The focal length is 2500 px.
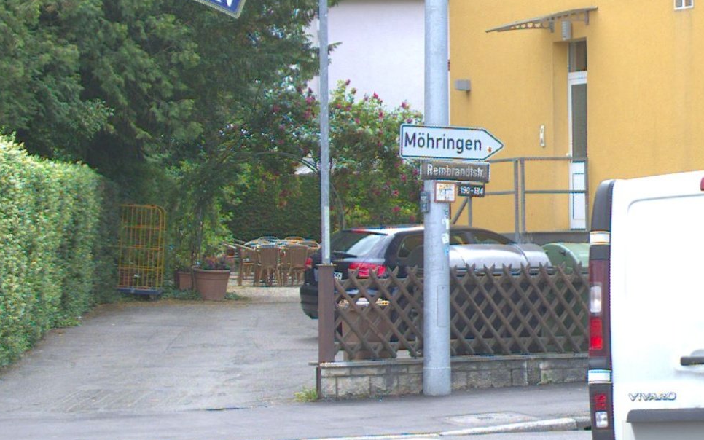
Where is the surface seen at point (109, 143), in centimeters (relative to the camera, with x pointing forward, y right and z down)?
(3964, -382, -119)

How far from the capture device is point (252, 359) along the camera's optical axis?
95.2ft

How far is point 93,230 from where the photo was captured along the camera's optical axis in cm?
3441

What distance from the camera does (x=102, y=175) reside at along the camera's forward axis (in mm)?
34261

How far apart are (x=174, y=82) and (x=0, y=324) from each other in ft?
46.7

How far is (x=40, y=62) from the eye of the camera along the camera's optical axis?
34.3 m

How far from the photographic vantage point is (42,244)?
92.0ft

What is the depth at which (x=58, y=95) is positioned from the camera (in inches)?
1417

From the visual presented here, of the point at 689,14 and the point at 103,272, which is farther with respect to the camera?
the point at 103,272

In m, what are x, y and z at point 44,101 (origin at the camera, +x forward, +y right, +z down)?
(35.34, -4.32, -1.65)

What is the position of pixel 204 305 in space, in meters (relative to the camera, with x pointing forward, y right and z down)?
(38.55, -2.27, 1.31)

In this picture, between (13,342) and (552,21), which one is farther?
(552,21)

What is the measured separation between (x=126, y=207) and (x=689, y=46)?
10125 millimetres

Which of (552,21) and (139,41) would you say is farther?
(139,41)

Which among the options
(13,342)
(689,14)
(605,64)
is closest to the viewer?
(13,342)

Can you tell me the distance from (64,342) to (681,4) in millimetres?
8981

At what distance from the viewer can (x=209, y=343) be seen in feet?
101

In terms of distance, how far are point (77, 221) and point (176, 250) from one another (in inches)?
388

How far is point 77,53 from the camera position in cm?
3483

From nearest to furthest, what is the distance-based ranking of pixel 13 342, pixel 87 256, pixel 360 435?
1. pixel 360 435
2. pixel 13 342
3. pixel 87 256

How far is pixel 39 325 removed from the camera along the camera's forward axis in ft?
92.7

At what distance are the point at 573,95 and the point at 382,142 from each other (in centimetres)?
788

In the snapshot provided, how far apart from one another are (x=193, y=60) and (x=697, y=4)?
11.6 metres
